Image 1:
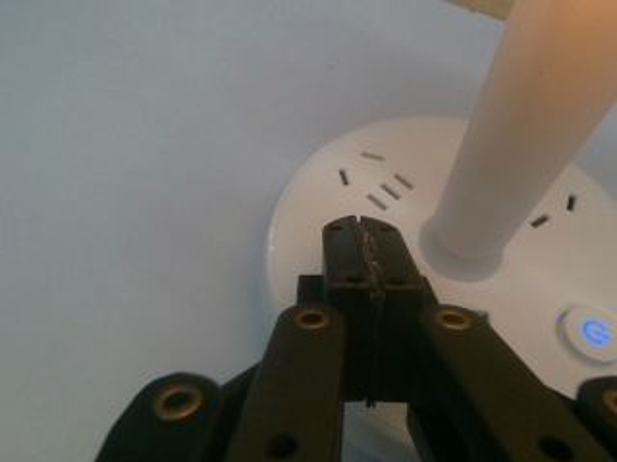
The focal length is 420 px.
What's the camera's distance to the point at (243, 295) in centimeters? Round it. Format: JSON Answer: {"estimate_cm": 15}
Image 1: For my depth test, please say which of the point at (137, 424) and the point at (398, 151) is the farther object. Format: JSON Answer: {"estimate": "point at (398, 151)"}
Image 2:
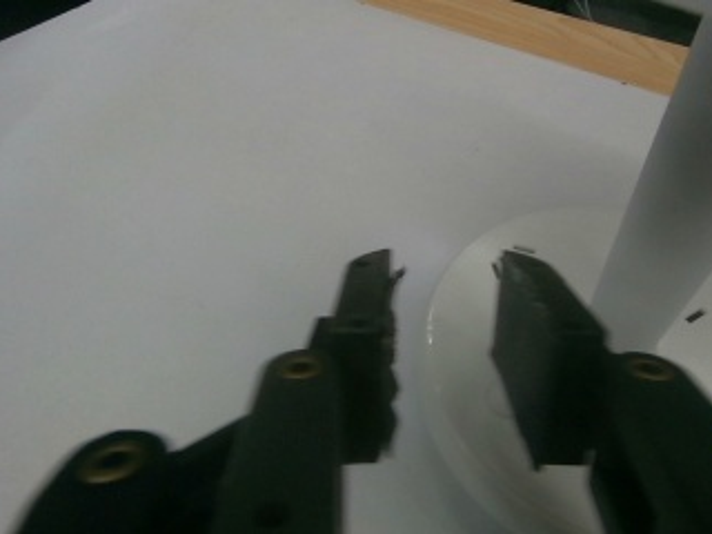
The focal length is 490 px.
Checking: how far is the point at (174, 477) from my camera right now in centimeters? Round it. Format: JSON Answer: {"estimate_cm": 6}
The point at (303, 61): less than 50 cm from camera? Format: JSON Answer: {"estimate": true}
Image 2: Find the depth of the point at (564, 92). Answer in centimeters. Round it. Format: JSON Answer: {"estimate_cm": 27}
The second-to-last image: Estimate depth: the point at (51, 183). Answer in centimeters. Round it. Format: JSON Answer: {"estimate_cm": 17}
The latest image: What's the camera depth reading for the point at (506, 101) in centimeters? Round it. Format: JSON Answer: {"estimate_cm": 27}
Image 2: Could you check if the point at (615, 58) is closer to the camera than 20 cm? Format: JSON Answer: {"estimate": false}
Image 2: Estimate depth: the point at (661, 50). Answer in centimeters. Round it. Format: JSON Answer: {"estimate_cm": 31}
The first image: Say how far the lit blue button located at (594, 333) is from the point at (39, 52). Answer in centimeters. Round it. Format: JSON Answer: {"estimate_cm": 27}
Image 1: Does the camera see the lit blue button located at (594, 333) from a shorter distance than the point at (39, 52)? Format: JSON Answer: {"estimate": true}
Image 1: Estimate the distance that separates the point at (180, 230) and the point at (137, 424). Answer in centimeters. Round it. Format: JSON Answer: {"estimate_cm": 12}
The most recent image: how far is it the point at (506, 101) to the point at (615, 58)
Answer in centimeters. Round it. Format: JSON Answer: {"estimate_cm": 10}
